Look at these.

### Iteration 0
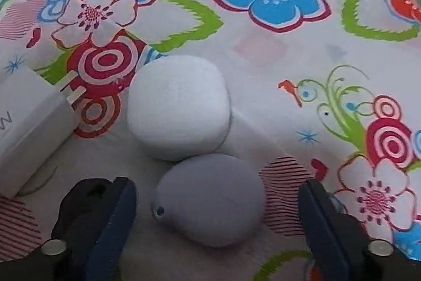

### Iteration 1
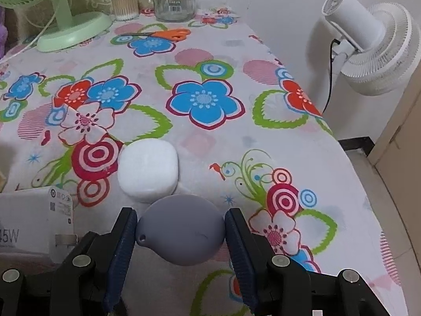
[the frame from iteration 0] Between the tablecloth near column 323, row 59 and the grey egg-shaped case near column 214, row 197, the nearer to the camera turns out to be the grey egg-shaped case.
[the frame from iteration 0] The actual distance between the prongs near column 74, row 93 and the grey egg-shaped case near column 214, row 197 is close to 10 cm.
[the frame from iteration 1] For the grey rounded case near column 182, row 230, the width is 4 cm.
